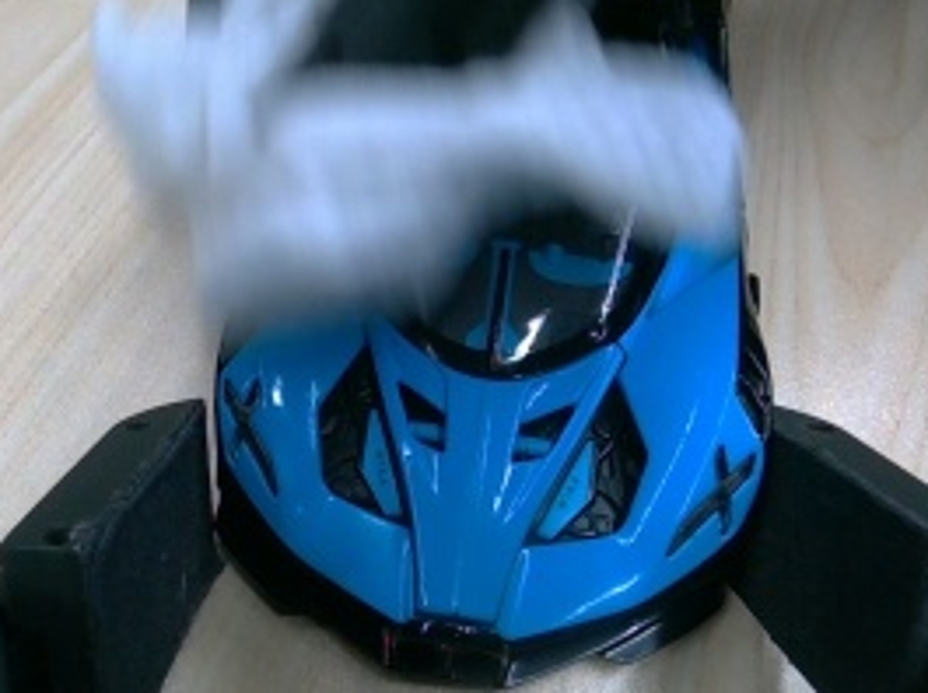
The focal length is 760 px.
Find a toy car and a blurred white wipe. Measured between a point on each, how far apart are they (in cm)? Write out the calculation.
Toy car: pixel (481, 488), depth: about 7.9 cm
Blurred white wipe: pixel (428, 173), depth: about 6.7 cm
Difference in the image plane: about 3.0 cm
Depth difference = 7.9 - 6.7 = 1.2 cm
Total distance = sqrt(difference in the image plane^2 + depth difference^2) = sqrt(3.0^2 + 1.2^2) = 3.2 cm
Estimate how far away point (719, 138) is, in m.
0.068
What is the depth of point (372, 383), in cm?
8.3
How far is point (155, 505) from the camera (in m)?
0.073
